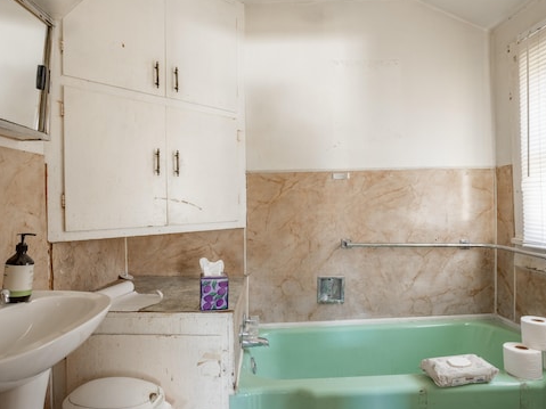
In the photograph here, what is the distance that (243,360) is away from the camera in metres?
1.79

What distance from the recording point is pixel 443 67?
7.48 feet

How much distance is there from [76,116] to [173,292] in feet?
2.95

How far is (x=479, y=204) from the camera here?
228 cm

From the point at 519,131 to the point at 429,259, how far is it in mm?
883

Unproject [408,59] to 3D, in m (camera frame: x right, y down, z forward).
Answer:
(0.83, -0.89, 2.27)

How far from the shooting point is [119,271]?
2.06 m

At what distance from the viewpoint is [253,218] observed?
87.8 inches

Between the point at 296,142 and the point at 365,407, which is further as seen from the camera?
the point at 296,142

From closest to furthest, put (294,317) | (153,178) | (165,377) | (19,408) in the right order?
(19,408)
(165,377)
(153,178)
(294,317)

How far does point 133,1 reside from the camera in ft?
5.53

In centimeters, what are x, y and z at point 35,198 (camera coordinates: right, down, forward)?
(-90, -2, 139)

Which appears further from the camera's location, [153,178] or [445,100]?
[445,100]

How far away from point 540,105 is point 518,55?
36cm

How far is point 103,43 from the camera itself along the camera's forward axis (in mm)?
1592

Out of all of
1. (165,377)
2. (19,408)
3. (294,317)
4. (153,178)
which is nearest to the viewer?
(19,408)

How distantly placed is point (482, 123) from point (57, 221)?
238 centimetres

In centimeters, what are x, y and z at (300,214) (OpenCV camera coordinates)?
(17, 6, 224)

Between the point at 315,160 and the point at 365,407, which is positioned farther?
the point at 315,160

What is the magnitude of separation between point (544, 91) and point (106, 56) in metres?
2.15

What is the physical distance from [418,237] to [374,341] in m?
0.68

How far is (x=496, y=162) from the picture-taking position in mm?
2290

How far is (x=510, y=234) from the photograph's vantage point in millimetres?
2168
